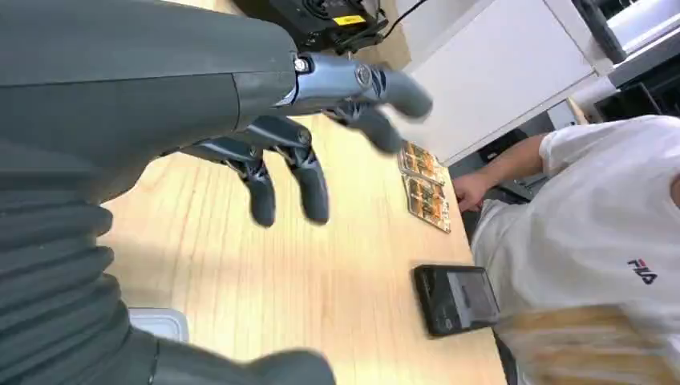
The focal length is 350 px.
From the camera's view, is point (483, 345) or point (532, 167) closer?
point (483, 345)

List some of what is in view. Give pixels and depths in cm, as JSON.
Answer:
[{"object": "phone", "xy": [458, 299], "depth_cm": 40.9}]

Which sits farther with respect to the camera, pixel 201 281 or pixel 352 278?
pixel 352 278

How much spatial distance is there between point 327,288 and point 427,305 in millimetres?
130

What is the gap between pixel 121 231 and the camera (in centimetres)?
21.9

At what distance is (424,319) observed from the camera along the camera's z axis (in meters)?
0.379

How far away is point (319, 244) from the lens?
0.326m

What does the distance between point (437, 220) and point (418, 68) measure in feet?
0.657

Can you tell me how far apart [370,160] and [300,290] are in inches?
8.20

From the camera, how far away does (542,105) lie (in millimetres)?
449

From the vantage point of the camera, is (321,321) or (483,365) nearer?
(321,321)

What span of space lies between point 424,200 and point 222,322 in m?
0.318

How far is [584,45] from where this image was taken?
377mm

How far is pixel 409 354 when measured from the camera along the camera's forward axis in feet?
1.122

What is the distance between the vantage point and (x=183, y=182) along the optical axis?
0.261 metres

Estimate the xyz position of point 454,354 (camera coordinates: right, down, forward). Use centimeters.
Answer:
(12.9, 17.9, 38.7)

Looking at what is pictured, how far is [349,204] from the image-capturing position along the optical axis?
0.379 m

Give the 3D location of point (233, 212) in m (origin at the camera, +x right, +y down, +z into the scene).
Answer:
(-0.085, 0.014, 0.279)
